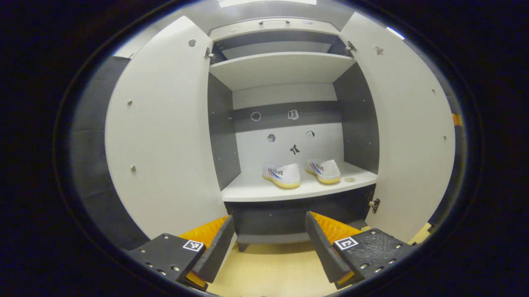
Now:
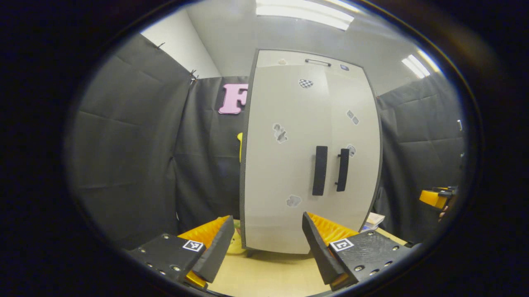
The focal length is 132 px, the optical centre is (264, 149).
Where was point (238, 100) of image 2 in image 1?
hidden
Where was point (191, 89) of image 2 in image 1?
hidden
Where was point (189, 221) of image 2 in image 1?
hidden
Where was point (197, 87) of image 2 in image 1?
hidden
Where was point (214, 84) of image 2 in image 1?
hidden
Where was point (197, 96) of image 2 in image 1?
hidden
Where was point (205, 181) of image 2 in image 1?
hidden
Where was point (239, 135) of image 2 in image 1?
hidden
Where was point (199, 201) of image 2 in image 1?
hidden
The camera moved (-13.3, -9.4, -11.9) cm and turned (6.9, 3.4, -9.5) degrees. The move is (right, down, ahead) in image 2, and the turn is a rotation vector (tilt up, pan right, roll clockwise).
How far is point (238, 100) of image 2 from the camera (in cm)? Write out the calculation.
Same point in image 1: hidden, so can't triangulate
Depth ≈ 97.9 cm
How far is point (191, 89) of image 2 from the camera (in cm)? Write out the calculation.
Same point in image 1: hidden, so can't triangulate
Depth ≈ 97.0 cm
